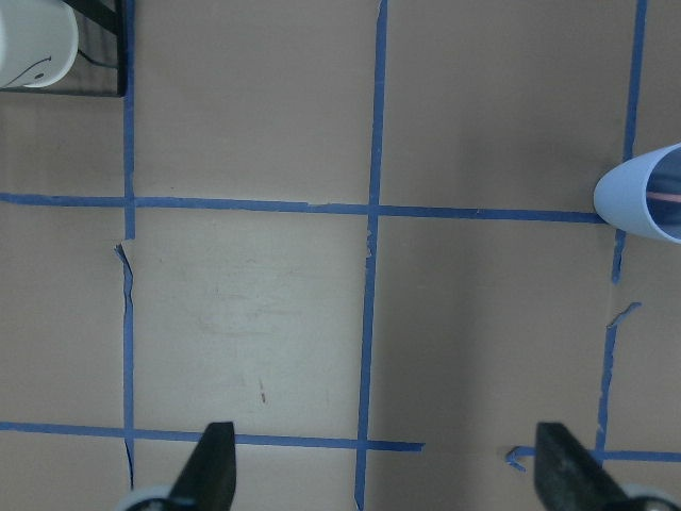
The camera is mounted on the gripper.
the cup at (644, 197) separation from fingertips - 32.5 cm.
